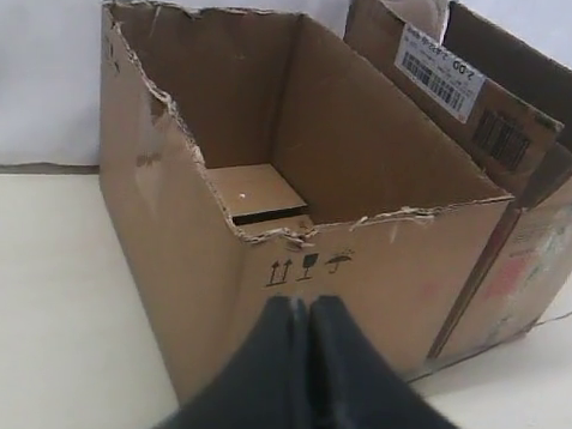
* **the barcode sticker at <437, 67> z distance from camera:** 49.8 cm
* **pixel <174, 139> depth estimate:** 40.0 cm
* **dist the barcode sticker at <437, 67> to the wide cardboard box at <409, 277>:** 19.0 cm
